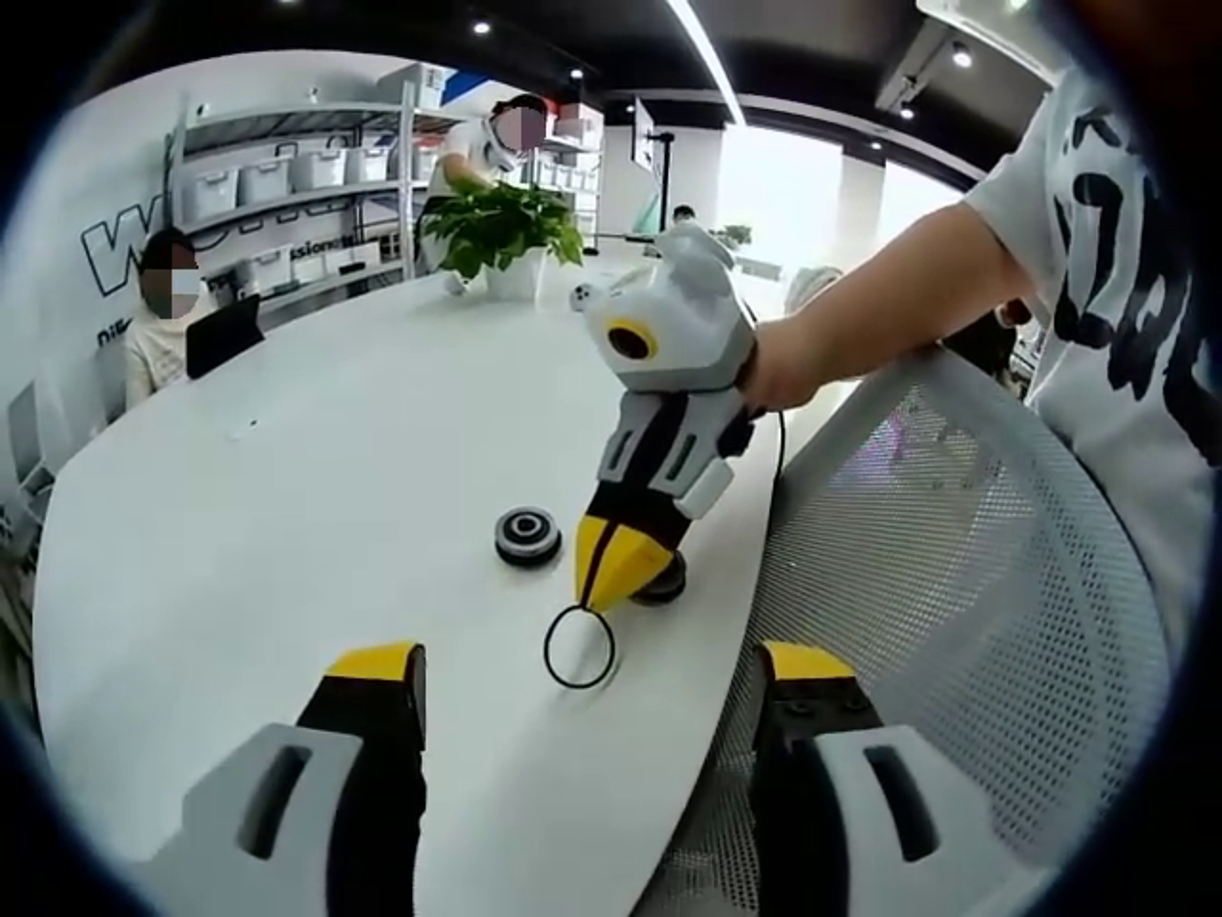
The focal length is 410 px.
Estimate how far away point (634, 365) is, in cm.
20.9
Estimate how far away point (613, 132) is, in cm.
406.2
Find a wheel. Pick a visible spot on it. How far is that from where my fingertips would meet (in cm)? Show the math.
Where the fingertips would meet: pixel (616, 654), depth: about 11.6 cm
Wheel: pixel (531, 535), depth: about 25.2 cm
Forward = object depth - fingertip depth = 25.2 - 11.6 = 13.6 cm
Right of the fingertips: about -5.0 cm
Down from the fingertips: about -1.4 cm
Straight-line distance = sqrt(forward^2 + right^2 + down^2) = sqrt(13.6^2 + (-5.0)^2 + (-1.4)^2) = 14.6 cm
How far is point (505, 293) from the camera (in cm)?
85.6
